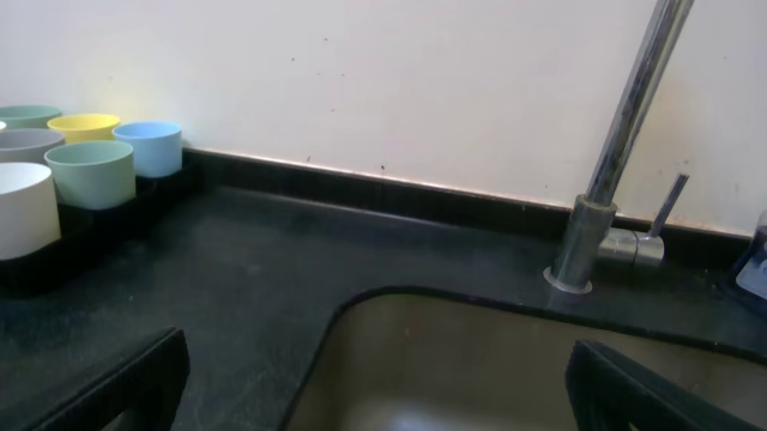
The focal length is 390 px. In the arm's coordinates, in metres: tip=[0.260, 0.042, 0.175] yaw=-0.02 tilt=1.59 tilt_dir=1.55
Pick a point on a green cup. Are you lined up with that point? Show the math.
Green cup: pixel (91, 165)
Going straight down, the gripper lands: below the image
Gap right in the image ≈ -0.275 m
Gap up in the image ≈ 0.271 m
Image right, in the arm's axes = (cos(yaw), sin(yaw)) = (cos(-0.02), sin(-0.02)) = (1.000, -0.020)
Image up, in the arm's axes = (-sin(yaw), cos(yaw)) = (0.020, 1.000)
Move = gap right × image right + gap up × image up = -0.275 × (1.000, -0.020) + 0.271 × (0.020, 1.000) = (-0.270, 0.277) m
Target = tip + move = (0.260, 0.042) + (-0.270, 0.277) = (-0.010, 0.319) m
Length of the move = √((-0.270)² + 0.277²) = 0.387 m
Lined up (within 0.02 m)? 0.387 ≥ 0.02, so no
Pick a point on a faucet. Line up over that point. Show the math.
Faucet: pixel (592, 241)
Going straight down, the gripper lands: below the image
Gap right in the image ≈ 0.195 m
Gap up in the image ≈ 0.239 m
Image right, in the arm's axes = (cos(yaw), sin(yaw)) = (cos(-0.02), sin(-0.02)) = (1.000, -0.020)
Image up, in the arm's axes = (-sin(yaw), cos(yaw)) = (0.020, 1.000)
Move = gap right × image right + gap up × image up = 0.195 × (1.000, -0.020) + 0.239 × (0.020, 1.000) = (0.200, 0.235) m
Target = tip + move = (0.260, 0.042) + (0.200, 0.235) = (0.460, 0.277) m
Length of the move = √(0.200² + 0.235²) = 0.309 m
Lined up to begin with (within 0.02 m)? 0.309 ≥ 0.02, so no
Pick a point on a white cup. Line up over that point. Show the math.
White cup: pixel (30, 231)
Going straight down, the gripper lands: below the image
Gap right in the image ≈ -0.287 m
Gap up in the image ≈ 0.200 m
Image right, in the arm's axes = (cos(yaw), sin(yaw)) = (cos(-0.02), sin(-0.02)) = (1.000, -0.020)
Image up, in the arm's axes = (-sin(yaw), cos(yaw)) = (0.020, 1.000)
Move = gap right × image right + gap up × image up = -0.287 × (1.000, -0.020) + 0.200 × (0.020, 1.000) = (-0.283, 0.206) m
Target = tip + move = (0.260, 0.042) + (-0.283, 0.206) = (-0.023, 0.248) m
Length of the move = √((-0.283)² + 0.206²) = 0.350 m
Lined up to begin with (within 0.02 m)? 0.350 ≥ 0.02, so no
